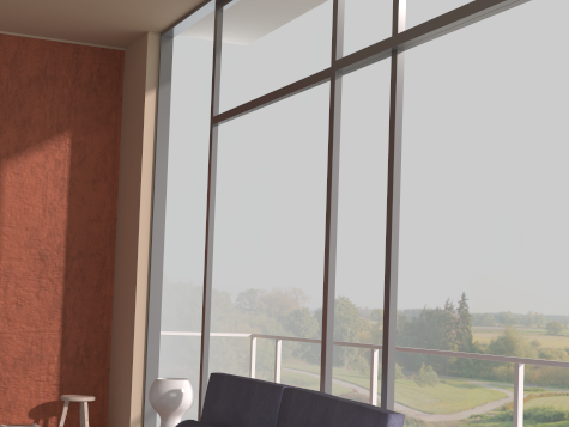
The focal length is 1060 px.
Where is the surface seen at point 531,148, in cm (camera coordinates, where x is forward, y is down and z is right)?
(2333, -142, 543)

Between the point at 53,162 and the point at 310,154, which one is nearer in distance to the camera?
the point at 53,162

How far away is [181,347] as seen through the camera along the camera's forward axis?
25.0 metres

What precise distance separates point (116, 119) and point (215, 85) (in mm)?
1590

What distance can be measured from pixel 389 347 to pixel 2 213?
3.98 m

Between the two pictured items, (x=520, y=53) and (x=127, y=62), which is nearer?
(x=127, y=62)

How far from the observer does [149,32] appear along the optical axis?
7427mm

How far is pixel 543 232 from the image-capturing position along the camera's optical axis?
23.1 metres

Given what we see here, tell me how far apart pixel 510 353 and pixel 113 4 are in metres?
17.9

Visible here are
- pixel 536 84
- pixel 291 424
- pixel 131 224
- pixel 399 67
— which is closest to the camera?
pixel 291 424

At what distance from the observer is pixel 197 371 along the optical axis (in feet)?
81.5

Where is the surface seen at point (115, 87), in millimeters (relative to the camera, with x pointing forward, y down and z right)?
(7896, -927, -1247)

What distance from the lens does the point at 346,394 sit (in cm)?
2388

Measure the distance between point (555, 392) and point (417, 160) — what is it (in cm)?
593

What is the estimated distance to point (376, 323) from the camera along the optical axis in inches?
939

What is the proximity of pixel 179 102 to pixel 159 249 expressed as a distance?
18618 millimetres

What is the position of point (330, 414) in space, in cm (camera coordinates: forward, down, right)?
(381, 72, 16)

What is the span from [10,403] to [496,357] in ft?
12.8

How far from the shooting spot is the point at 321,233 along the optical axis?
24.4 m

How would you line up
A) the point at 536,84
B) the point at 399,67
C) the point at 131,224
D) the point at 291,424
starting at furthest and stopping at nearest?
the point at 536,84 > the point at 131,224 > the point at 399,67 > the point at 291,424

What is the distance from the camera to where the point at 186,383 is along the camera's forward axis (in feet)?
16.9

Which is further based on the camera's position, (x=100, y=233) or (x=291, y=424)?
(x=100, y=233)

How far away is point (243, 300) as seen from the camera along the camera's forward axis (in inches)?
973
